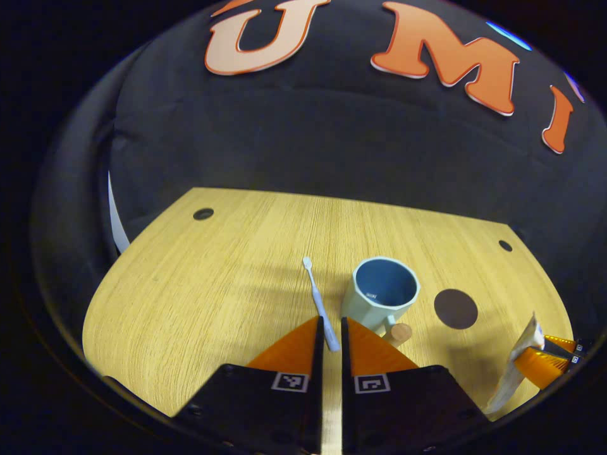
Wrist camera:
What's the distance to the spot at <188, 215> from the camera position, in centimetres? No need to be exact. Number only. 47
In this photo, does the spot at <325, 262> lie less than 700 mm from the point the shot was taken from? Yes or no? yes
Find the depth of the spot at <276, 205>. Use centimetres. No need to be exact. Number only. 51
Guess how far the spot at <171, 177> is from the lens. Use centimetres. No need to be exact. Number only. 58
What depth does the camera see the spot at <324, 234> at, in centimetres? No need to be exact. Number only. 42
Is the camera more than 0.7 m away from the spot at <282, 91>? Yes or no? no
